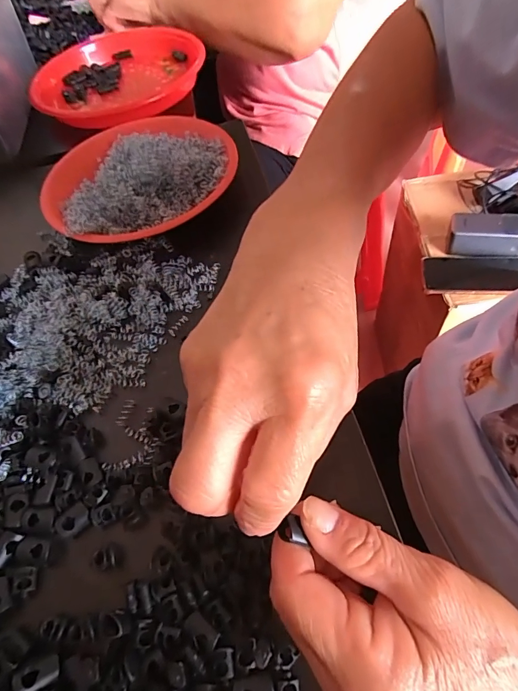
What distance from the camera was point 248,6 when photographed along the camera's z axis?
0.550 m

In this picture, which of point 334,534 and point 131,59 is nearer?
point 334,534

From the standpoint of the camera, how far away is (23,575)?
22.1 centimetres

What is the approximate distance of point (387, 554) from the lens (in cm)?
14.5

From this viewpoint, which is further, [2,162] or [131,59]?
[131,59]

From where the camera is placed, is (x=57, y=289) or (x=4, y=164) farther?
(x=4, y=164)

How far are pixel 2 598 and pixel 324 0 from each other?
728 mm

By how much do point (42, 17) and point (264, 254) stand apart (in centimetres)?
91.9

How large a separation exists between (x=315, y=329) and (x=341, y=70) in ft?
2.470

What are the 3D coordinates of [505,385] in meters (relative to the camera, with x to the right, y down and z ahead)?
(0.179, 0.030, 0.266)

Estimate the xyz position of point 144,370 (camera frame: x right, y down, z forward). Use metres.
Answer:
(-0.086, 0.020, 0.293)

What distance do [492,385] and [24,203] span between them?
524mm

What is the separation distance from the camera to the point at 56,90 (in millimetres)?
577

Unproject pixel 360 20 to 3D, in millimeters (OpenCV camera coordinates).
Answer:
(172, -542, 650)

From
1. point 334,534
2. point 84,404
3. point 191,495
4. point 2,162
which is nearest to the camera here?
point 191,495

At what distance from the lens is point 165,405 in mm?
267

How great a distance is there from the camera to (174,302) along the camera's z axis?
1.053ft

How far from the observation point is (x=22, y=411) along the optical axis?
10.71 inches

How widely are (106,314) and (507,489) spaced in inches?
12.83

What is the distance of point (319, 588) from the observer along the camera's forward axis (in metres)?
0.144

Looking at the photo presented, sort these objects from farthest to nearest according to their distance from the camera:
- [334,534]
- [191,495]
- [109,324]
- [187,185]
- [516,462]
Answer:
[187,185]
[109,324]
[516,462]
[334,534]
[191,495]

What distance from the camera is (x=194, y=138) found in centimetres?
41.7

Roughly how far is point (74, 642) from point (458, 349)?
349 mm
